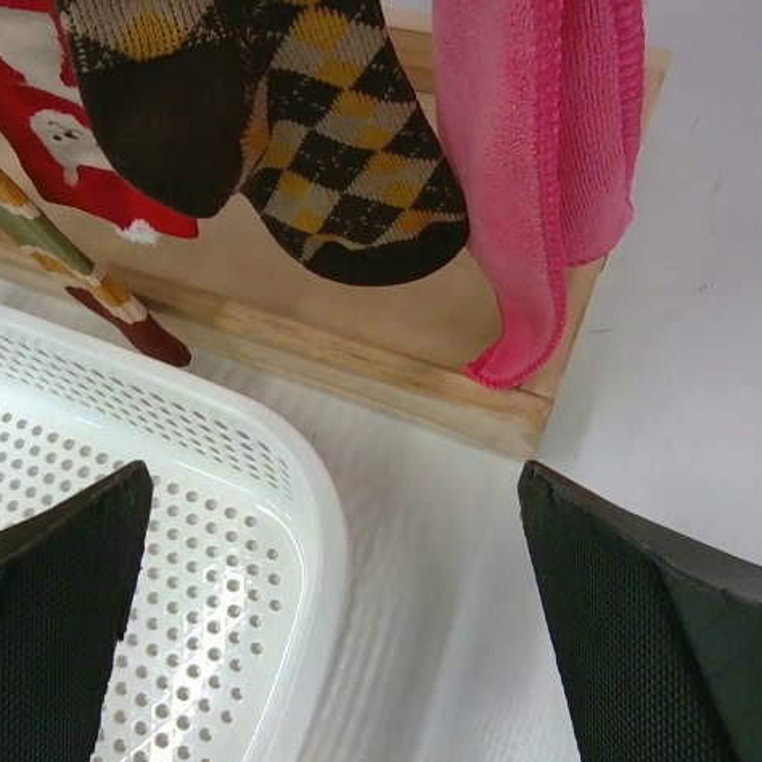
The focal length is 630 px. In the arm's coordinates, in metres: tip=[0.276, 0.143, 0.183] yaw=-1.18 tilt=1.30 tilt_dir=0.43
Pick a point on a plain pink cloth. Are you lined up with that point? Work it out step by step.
Plain pink cloth: at (537, 76)
Where the gripper would land if lowered straight down: (391, 578)
Error right in the image ≈ 0.053 m
Error up in the image ≈ 0.072 m
Image right, in the arm's axes = (cos(yaw), sin(yaw)) = (cos(-1.18), sin(-1.18)) = (0.381, -0.925)
Image up, in the arm's axes = (-sin(yaw), cos(yaw)) = (0.925, 0.381)
Move = error right * image right + error up * image up = 0.053 * (0.381, -0.925) + 0.072 * (0.925, 0.381) = (0.087, -0.022) m
Target = tip + move = (0.276, 0.143) + (0.087, -0.022) = (0.363, 0.121) m
Length of the move = sqrt(0.087^2 + (-0.022)^2) = 0.090 m
Lined up (within 0.02 m)? 0.090 >= 0.02, so no
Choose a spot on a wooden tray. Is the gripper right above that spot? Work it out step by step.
Wooden tray: at (372, 357)
Where the gripper would land if lowered straight down: (391, 578)
Error right in the image ≈ -0.001 m
Error up in the image ≈ 0.092 m
Image right, in the arm's axes = (cos(yaw), sin(yaw)) = (cos(-1.18), sin(-1.18)) = (0.381, -0.925)
Image up, in the arm's axes = (-sin(yaw), cos(yaw)) = (0.925, 0.381)
Move = error right * image right + error up * image up = -0.001 * (0.381, -0.925) + 0.092 * (0.925, 0.381) = (0.085, 0.036) m
Target = tip + move = (0.276, 0.143) + (0.085, 0.036) = (0.361, 0.179) m
Length of the move = sqrt(0.085^2 + 0.036^2) = 0.092 m
Lined up (within 0.02 m)? 0.092 >= 0.02, so no
